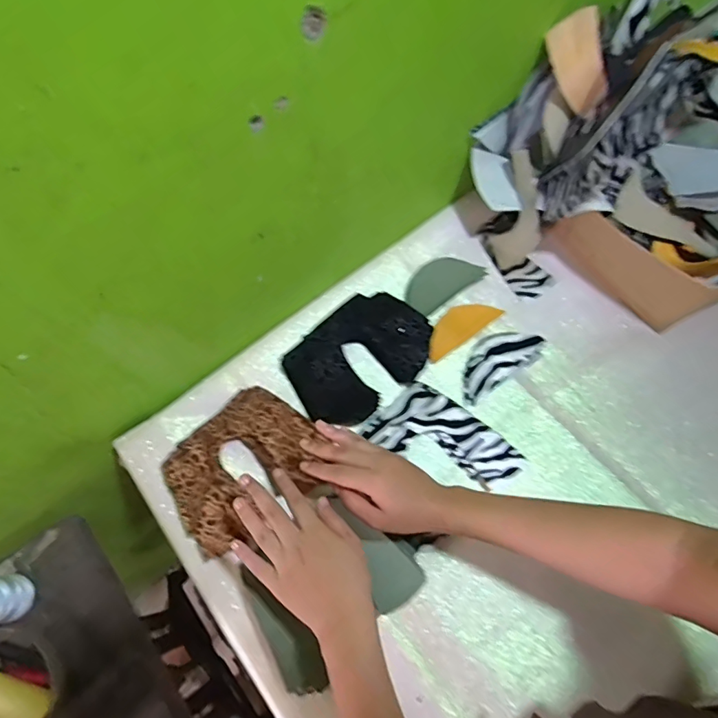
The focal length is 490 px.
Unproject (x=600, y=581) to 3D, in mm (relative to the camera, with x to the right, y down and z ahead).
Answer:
(194, 179, 393)

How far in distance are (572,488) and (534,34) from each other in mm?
491

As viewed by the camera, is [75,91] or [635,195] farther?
[635,195]

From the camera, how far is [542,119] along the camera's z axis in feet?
1.834

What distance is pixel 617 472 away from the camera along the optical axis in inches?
21.61

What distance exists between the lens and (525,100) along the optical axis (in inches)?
22.37

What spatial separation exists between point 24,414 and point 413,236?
49.1 centimetres

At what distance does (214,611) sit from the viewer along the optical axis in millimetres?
513

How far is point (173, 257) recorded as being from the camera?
1.398ft

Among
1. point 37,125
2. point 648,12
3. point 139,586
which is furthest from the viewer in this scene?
point 139,586

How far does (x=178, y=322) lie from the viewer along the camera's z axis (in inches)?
19.53

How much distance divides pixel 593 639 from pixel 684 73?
0.561m

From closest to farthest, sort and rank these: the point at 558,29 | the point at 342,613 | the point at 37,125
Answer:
the point at 37,125 → the point at 342,613 → the point at 558,29

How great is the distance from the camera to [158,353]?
513 millimetres

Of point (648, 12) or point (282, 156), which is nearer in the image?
point (282, 156)

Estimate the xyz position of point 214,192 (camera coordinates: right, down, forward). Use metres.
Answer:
(-0.119, -0.136, 0.401)

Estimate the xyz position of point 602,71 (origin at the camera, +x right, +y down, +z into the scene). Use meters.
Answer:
(0.251, -0.297, 0.505)

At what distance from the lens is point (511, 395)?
580 millimetres

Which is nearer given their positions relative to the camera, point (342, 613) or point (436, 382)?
point (342, 613)

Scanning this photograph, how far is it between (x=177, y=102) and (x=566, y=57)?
0.412 m

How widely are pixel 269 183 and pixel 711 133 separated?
476 mm

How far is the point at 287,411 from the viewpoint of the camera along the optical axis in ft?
1.892

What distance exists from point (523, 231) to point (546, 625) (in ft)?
1.449
